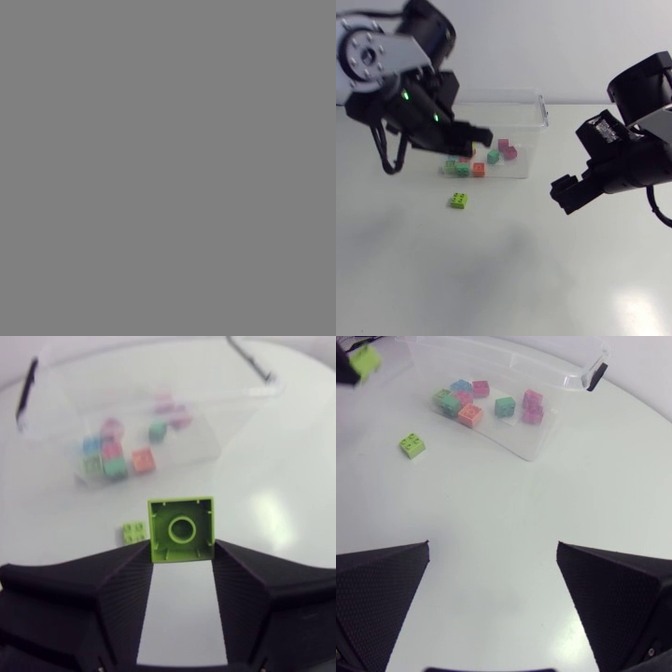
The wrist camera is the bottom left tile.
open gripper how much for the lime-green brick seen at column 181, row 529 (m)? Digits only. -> 0.032
